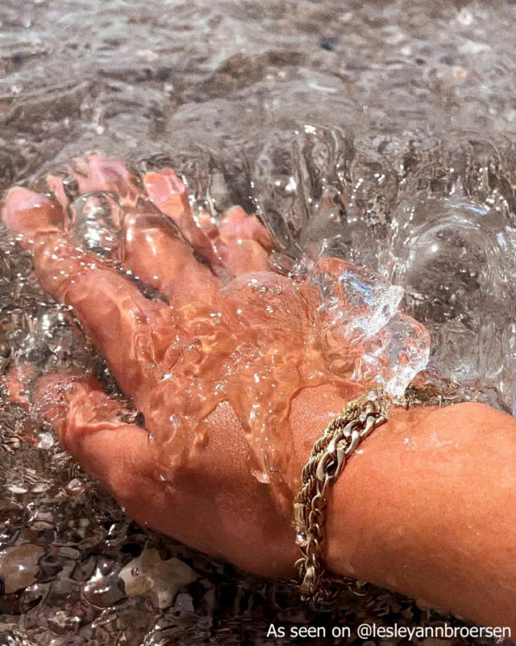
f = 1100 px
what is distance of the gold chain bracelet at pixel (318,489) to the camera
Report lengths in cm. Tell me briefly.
Looks like 30.3 centimetres.

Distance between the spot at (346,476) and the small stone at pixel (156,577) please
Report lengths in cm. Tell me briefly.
Roughly 7.8 centimetres in a straight line.

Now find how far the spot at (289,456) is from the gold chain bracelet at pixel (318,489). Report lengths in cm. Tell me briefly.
About 1.6 centimetres.

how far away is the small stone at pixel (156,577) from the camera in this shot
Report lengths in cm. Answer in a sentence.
The camera is 34.3 centimetres from the small stone at pixel (156,577).

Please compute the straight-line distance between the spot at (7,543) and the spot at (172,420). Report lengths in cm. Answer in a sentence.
I get 6.7 centimetres.

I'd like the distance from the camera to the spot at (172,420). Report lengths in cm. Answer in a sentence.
It's about 33.5 centimetres away.

